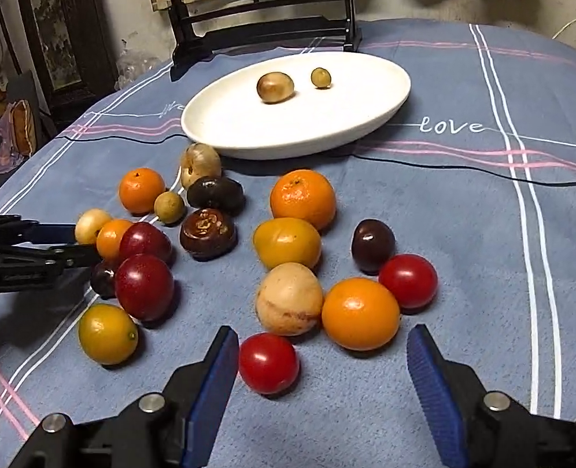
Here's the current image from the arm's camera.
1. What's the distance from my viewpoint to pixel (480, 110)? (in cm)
32 centimetres
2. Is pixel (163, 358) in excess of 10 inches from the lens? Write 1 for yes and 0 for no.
0
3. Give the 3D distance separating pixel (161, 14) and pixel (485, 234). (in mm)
1652 millimetres
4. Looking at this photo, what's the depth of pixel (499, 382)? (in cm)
14 centimetres
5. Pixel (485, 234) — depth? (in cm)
22 centimetres
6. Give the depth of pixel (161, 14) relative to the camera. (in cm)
132 centimetres
